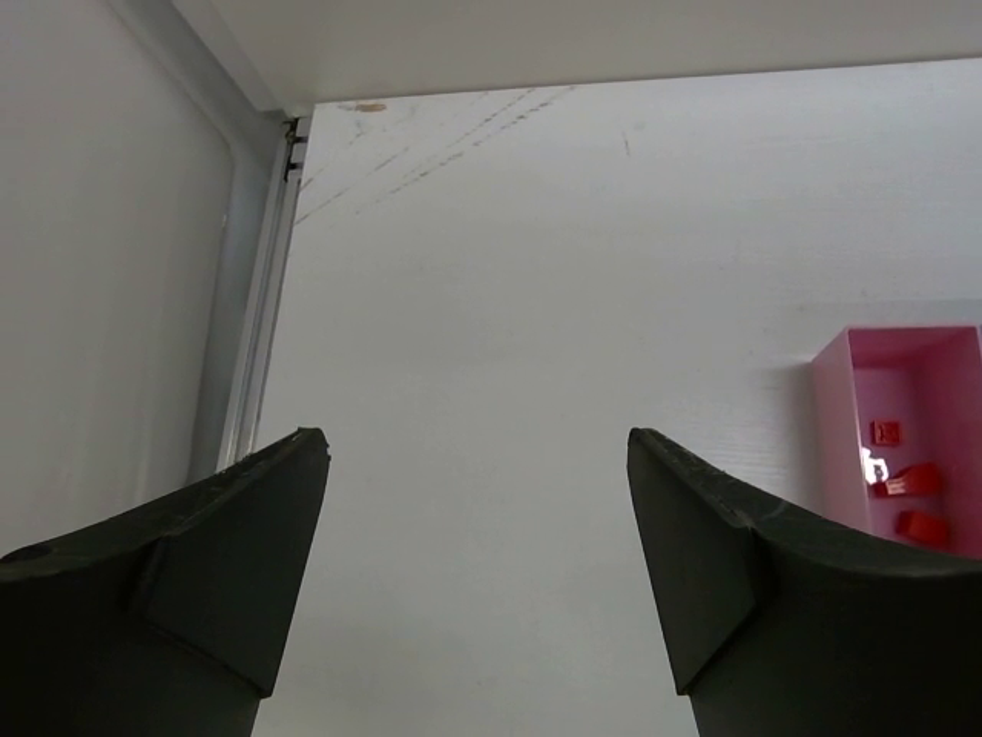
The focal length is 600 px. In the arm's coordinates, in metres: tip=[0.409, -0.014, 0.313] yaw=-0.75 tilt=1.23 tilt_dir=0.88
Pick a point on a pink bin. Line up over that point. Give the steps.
Pink bin: pixel (915, 376)
Spot straight below the gripper: (558, 535)
Offset right in the picture ≈ 0.253 m
Offset up in the picture ≈ 0.100 m
Picture right, in the arm's axes = (cos(yaw), sin(yaw)) = (cos(-0.75), sin(-0.75)) = (0.732, -0.682)
Picture up, in the arm's axes = (-sin(yaw), cos(yaw)) = (0.682, 0.732)
Move = offset right × picture right + offset up × picture up = 0.253 × (0.732, -0.682) + 0.100 × (0.682, 0.732) = (0.253, -0.099) m
Goal = tip + move = (0.409, -0.014) + (0.253, -0.099) = (0.662, -0.113) m
Distance to move = √(0.253² + (-0.099)²) = 0.272 m
Already lined up (within 0.02 m)? 0.272 ≥ 0.02, so no
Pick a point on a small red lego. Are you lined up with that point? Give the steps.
Small red lego: pixel (925, 528)
Spot straight below the gripper: (558, 535)
Offset right in the picture ≈ 0.235 m
Offset up in the picture ≈ -0.003 m
Picture right, in the arm's axes = (cos(yaw), sin(yaw)) = (cos(-0.75), sin(-0.75)) = (0.732, -0.682)
Picture up, in the arm's axes = (-sin(yaw), cos(yaw)) = (0.682, 0.732)
Move = offset right × picture right + offset up × picture up = 0.235 × (0.732, -0.682) + (-0.003) × (0.682, 0.732) = (0.170, -0.162) m
Goal = tip + move = (0.409, -0.014) + (0.170, -0.162) = (0.579, -0.176) m
Distance to move = √(0.170² + (-0.162)²) = 0.235 m
Lined up (within 0.02 m)? 0.235 ≥ 0.02, so no
